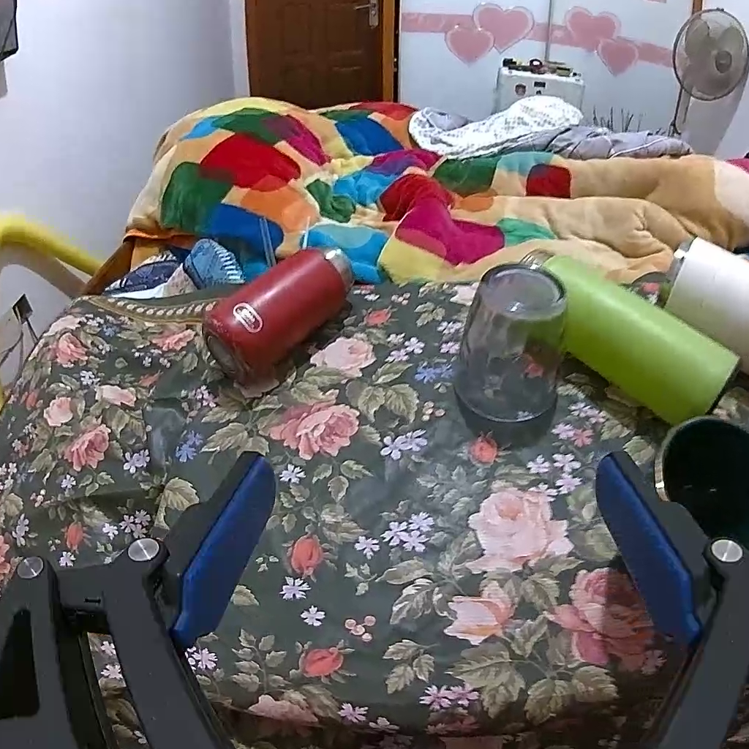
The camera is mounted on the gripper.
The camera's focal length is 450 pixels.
the red bottle near column 253, row 329 physical width: 5.7 cm.
farther one between the red bottle near column 253, row 329 and the colourful quilt near column 265, row 177: The colourful quilt.
distance from camera to the yellow pipe near column 54, row 246: 94.0 cm.
